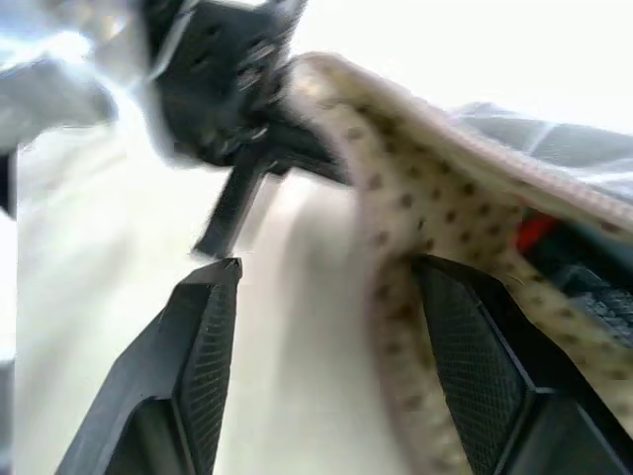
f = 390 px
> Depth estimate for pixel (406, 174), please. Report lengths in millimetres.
about 93 mm
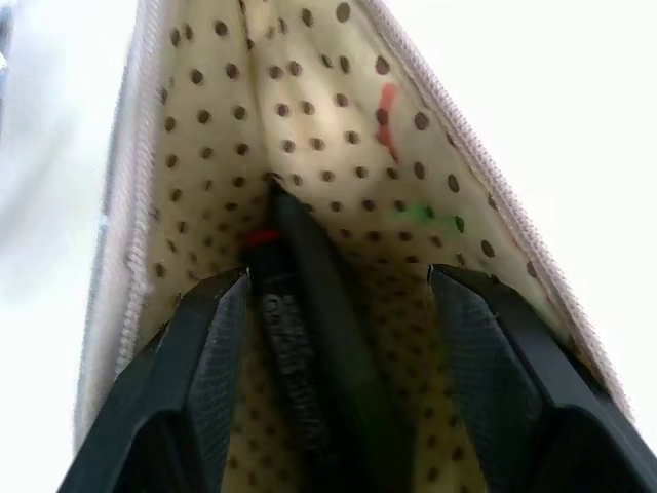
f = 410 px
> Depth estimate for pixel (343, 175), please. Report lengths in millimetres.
about 128 mm
